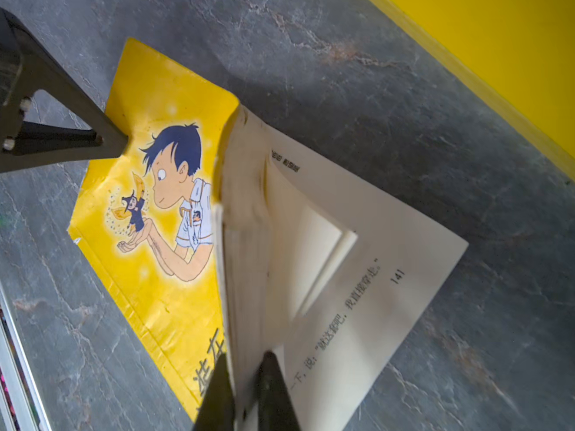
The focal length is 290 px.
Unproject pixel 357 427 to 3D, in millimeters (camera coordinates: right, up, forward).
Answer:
(35, -107, 170)

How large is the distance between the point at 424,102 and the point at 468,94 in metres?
0.02

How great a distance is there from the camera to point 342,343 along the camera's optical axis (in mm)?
165

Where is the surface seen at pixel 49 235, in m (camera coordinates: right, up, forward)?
(-0.214, -0.017, 0.234)

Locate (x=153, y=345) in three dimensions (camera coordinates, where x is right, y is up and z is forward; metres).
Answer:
(-0.085, -0.076, 0.176)

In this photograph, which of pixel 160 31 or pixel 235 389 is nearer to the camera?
pixel 235 389

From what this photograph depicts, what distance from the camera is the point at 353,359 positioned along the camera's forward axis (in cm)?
16.6

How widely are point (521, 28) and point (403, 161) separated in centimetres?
7.1

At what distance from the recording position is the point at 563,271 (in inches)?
5.95

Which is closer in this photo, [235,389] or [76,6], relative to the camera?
[235,389]

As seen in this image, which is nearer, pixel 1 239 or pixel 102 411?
pixel 102 411

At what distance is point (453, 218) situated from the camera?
161mm

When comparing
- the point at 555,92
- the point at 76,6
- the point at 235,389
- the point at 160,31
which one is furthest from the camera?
the point at 76,6

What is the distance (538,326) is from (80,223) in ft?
0.88

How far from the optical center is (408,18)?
0.16 m

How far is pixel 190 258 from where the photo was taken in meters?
0.17

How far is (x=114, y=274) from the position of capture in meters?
0.18

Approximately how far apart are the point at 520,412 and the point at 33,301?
13.63 inches

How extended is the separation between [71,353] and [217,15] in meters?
0.28

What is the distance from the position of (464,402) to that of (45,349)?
1.006 ft

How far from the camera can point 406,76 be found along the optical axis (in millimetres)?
167

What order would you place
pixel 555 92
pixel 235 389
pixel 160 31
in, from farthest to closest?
pixel 160 31 > pixel 555 92 > pixel 235 389

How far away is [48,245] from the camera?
0.765 feet
